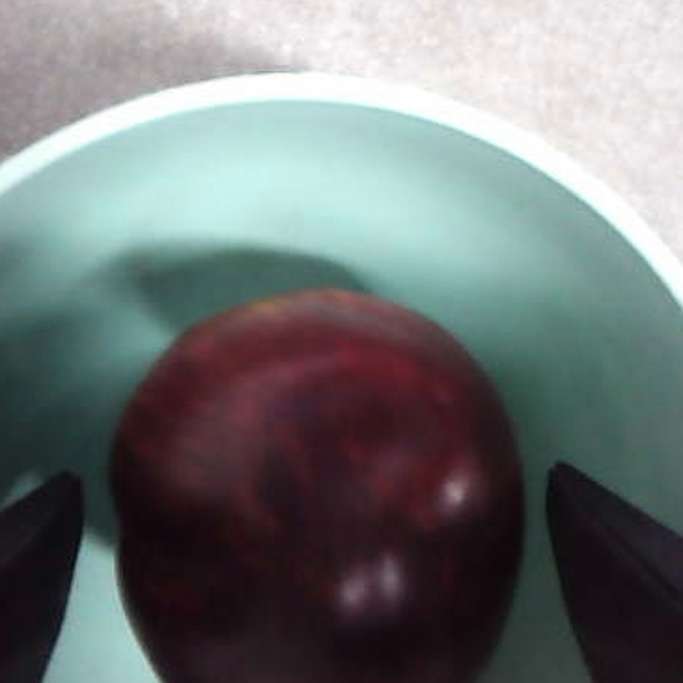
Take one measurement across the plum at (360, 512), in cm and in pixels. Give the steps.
True span ≈ 5.2 cm
Edges: (114, 512), (523, 512)
Span in the image = 523 - 114 = 409 px
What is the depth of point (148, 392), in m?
0.11
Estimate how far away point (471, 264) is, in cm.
13.5
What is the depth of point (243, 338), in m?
0.11
